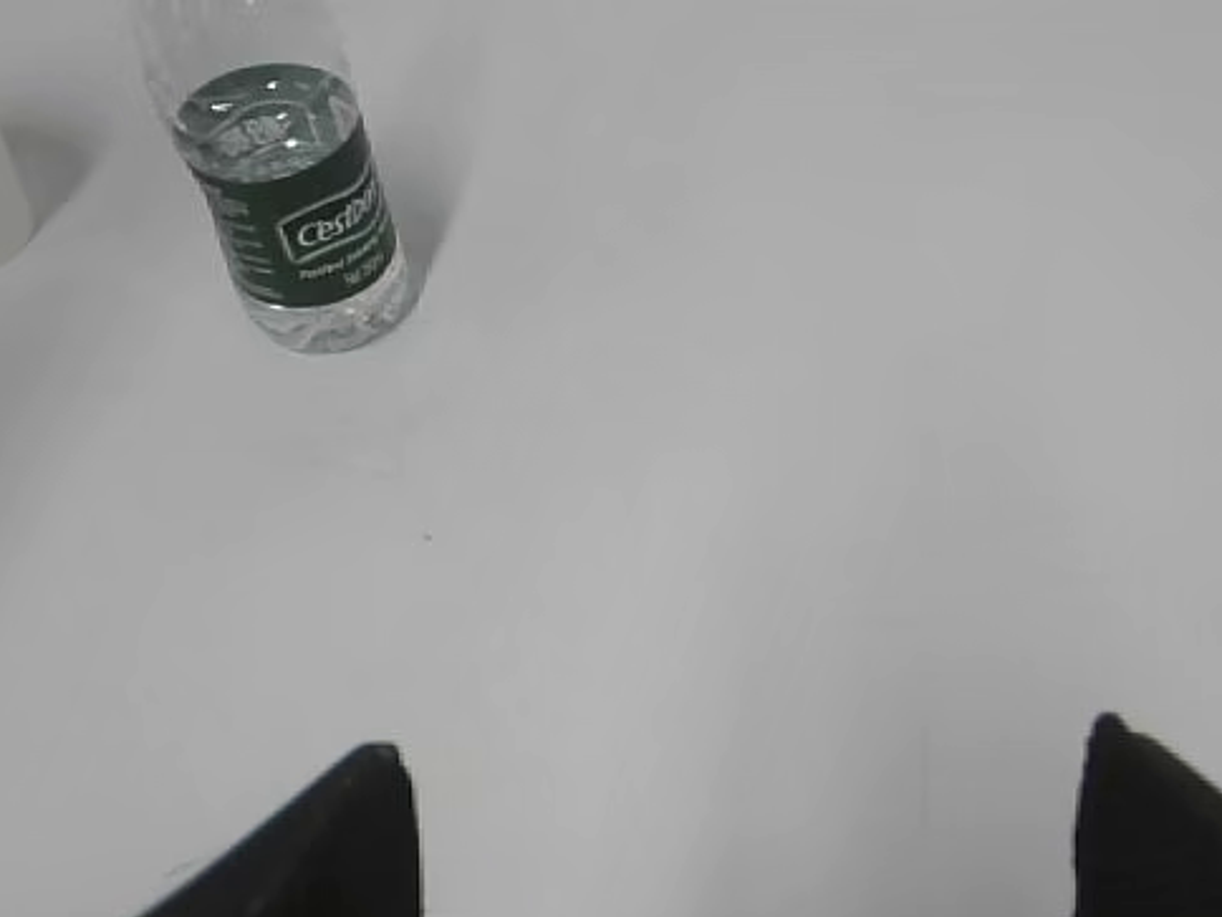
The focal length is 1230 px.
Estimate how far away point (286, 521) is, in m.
0.404
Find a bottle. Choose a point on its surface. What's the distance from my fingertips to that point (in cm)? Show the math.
Where the fingertips would meet: pixel (748, 820), depth ≈ 12.1 cm
Bottle: pixel (246, 77), depth ≈ 36.9 cm
Ahead = object depth − fingertip depth = 36.9 − 12.1 = 24.8 cm
Right of the fingertips ≈ -15.1 cm
Down from the fingertips ≈ -16.8 cm
Straight-line distance = √(ahead² + right² + down²) = √(24.8² + (-15.1)² + (-16.8)²) = 33.5 cm
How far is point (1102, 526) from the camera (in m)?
0.403
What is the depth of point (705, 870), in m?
0.338
